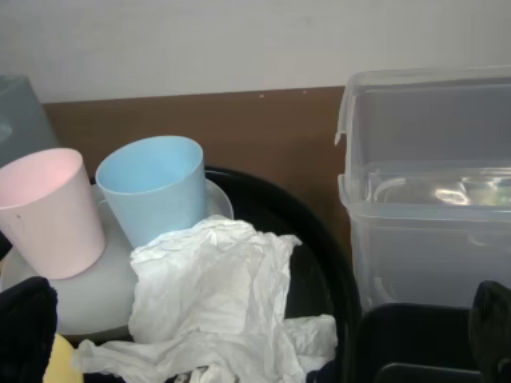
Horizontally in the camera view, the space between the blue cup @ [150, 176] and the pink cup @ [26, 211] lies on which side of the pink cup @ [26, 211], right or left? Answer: right
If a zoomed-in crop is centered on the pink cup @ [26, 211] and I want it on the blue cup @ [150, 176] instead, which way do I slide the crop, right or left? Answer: right
